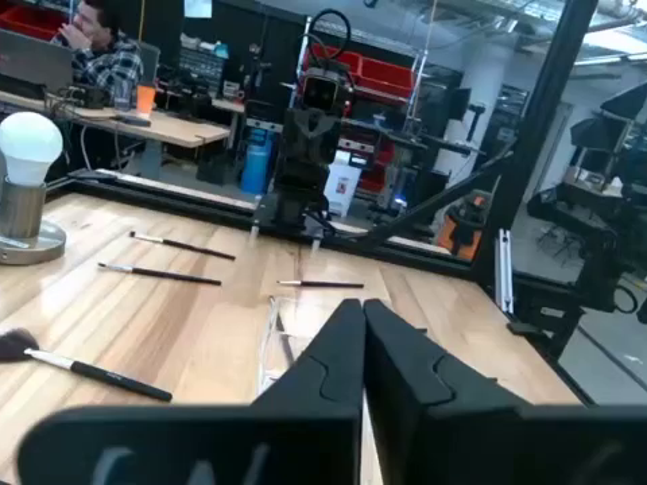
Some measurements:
1. Is the makeup brush seen at (12, 348) more than 700 mm distant from the gripper fingertips along a straight line?
No.
2. Which way should the gripper move sideways to line up with the handle seen at (84, 369), left or right?
Left.
3. which way vertically in the image should the gripper go to back away from the handle seen at (84, 369), down or up?
Up.
